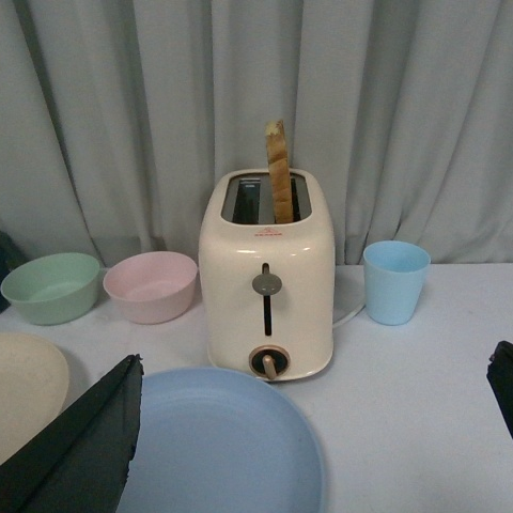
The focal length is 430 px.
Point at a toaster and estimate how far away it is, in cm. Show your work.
Position in the image: (267, 273)
Edge pixels: (200, 274), (333, 274)
Apparent size = 333 - 200 = 133 px
True size ≈ 12.1 cm
Depth = focal length * true size / apparent size = 430 * 12.1 / 133 = 39.1 cm
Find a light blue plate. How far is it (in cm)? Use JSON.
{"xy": [227, 446], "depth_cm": 36.9}
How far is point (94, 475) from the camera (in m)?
0.08
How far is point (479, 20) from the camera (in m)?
0.43
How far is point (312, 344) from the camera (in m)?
0.41
